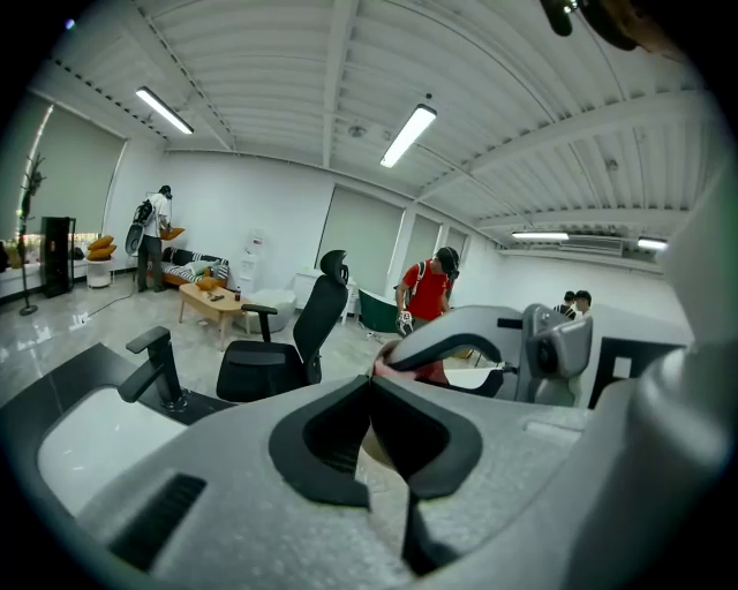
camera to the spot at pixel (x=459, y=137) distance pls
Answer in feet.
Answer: 5.0 ft
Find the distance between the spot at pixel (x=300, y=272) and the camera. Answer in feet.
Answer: 9.0 ft
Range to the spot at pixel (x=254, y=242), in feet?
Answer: 8.6 ft
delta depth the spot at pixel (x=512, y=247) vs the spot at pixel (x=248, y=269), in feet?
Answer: 4.4 ft
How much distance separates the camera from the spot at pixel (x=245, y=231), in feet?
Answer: 9.0 ft
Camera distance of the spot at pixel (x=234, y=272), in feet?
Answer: 9.1 ft
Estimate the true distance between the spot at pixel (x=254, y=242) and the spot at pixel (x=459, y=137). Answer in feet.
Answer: 11.1 ft
